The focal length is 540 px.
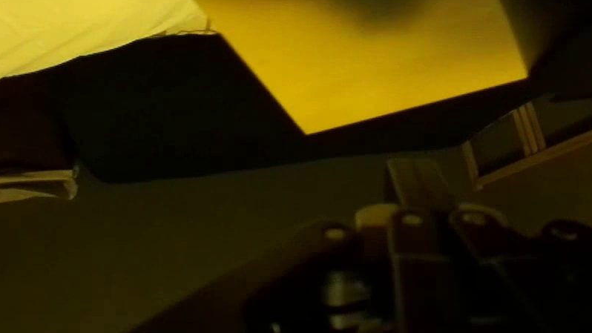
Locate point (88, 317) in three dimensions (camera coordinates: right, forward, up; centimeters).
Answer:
(-78.0, 210.2, -56.6)

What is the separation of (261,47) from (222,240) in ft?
7.100

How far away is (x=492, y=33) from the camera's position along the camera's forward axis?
19.4 centimetres

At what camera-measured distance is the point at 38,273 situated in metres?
2.101

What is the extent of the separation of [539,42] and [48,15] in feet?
2.170

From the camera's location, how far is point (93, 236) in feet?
7.132

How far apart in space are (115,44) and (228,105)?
3.193ft

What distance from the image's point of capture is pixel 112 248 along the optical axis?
218.2 centimetres

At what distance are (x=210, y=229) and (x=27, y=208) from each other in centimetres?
70.5

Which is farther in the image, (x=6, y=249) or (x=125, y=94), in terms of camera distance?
(x=6, y=249)

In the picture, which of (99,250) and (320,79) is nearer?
(320,79)

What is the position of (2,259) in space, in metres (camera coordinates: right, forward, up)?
(-1.096, 2.083, -0.348)

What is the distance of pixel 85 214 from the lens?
86.01 inches

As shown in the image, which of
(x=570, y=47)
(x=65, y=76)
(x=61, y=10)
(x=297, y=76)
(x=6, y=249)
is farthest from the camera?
(x=6, y=249)

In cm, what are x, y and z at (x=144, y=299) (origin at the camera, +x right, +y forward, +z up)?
(-58.9, 215.9, -51.8)

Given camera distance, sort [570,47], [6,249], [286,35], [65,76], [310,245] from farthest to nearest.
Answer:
1. [6,249]
2. [65,76]
3. [286,35]
4. [570,47]
5. [310,245]

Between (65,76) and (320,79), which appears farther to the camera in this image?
(65,76)

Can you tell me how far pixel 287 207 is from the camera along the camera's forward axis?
2.389 meters

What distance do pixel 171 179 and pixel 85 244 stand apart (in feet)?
1.350

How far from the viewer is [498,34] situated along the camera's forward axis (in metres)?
0.195

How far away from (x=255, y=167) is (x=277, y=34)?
2155 millimetres

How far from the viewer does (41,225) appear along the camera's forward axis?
2140 millimetres

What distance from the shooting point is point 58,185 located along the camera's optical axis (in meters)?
2.067
